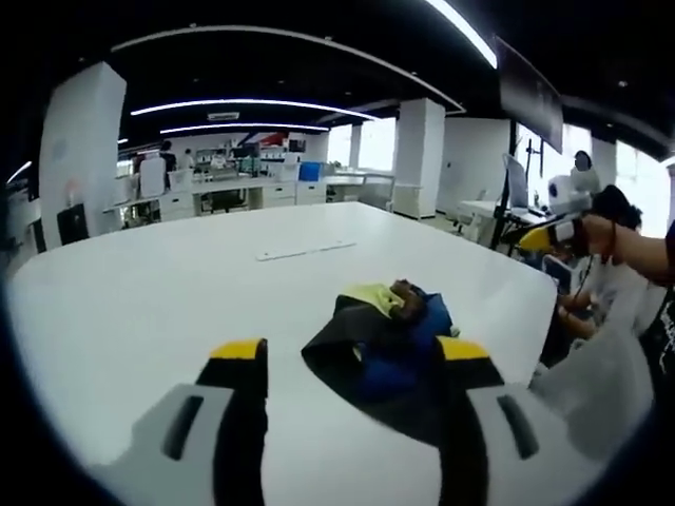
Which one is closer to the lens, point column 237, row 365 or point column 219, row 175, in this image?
point column 237, row 365

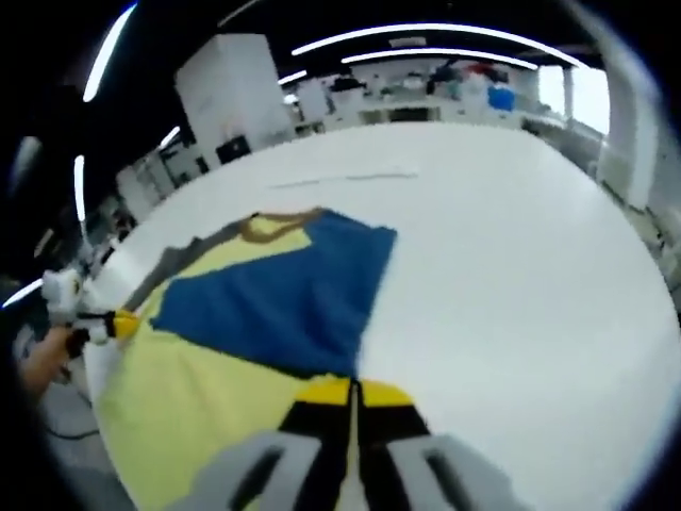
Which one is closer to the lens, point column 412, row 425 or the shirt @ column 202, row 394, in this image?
point column 412, row 425

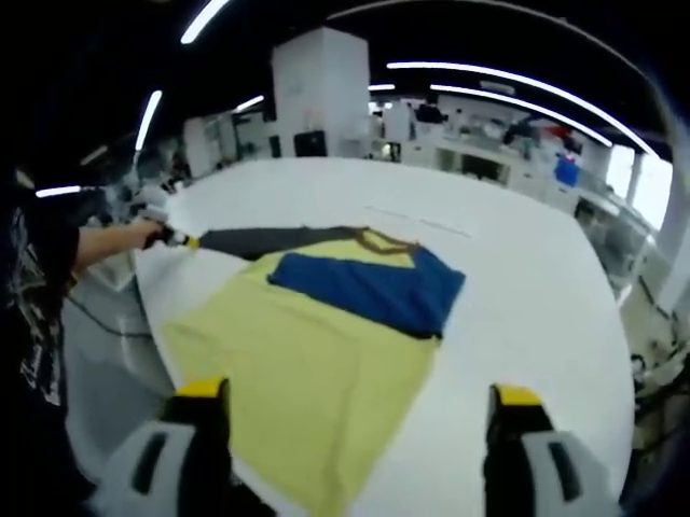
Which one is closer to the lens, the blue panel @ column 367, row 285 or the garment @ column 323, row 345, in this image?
the garment

